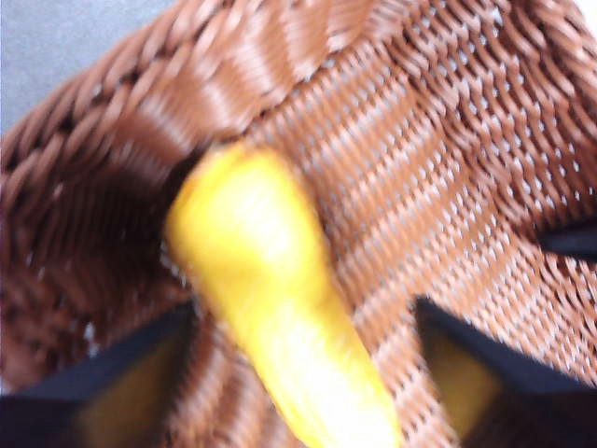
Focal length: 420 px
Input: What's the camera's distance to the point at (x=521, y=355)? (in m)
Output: 0.09 meters
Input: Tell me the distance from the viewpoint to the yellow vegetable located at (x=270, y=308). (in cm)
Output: 21 centimeters
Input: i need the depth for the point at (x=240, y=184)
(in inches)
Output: 8 inches
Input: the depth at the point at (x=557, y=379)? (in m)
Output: 0.09 meters
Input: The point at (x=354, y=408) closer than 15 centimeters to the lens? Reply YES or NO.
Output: NO
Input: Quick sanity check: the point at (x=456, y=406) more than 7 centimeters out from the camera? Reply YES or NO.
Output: YES
